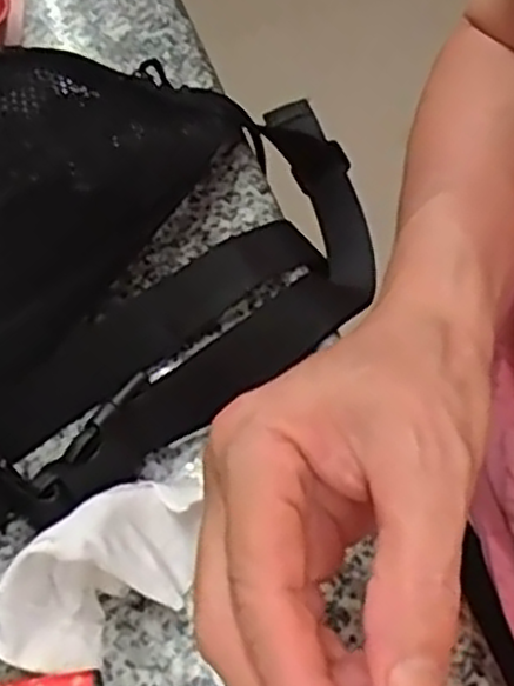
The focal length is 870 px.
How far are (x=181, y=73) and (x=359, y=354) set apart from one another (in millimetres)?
286

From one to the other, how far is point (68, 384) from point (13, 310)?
37 millimetres

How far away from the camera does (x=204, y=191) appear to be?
40.4 centimetres

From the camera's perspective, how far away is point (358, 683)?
217mm

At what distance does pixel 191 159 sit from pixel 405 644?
242 mm

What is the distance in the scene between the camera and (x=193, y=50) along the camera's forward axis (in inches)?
18.77

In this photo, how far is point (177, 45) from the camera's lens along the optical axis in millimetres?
480

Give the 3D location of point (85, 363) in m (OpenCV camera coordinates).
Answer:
(-0.066, 0.007, 0.337)

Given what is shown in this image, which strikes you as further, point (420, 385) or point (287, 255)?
point (287, 255)

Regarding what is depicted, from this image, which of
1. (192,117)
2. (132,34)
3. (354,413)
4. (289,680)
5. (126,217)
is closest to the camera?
(289,680)

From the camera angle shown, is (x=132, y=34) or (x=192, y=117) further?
(x=132, y=34)

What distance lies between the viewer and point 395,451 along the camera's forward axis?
0.696 ft

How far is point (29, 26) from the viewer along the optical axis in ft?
1.649

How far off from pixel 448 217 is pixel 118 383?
14.3 centimetres

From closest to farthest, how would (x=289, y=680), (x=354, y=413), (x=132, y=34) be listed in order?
(x=289, y=680), (x=354, y=413), (x=132, y=34)

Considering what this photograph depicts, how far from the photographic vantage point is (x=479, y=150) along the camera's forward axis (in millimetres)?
325

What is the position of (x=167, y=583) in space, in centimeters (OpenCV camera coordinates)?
(-2.9, 7.5, 28.8)

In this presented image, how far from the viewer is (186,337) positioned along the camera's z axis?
0.354 m

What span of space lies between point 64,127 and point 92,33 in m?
0.189

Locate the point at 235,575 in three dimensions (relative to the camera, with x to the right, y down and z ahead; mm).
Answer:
(-5, 52, 207)

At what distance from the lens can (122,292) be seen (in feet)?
1.239

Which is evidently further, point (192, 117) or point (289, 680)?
point (192, 117)

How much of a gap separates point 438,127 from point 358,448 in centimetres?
18.3
